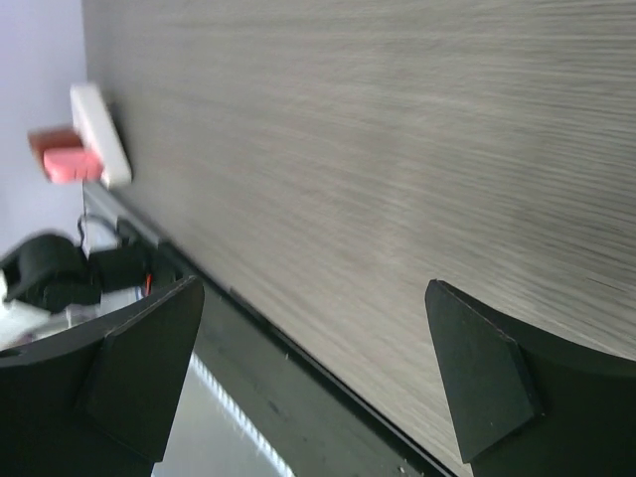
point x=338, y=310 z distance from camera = 10.9 inches
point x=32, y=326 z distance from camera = 17.1 inches
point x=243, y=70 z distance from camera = 12.2 inches
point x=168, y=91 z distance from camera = 16.4 inches
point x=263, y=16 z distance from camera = 11.2 inches
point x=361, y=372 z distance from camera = 10.6 inches
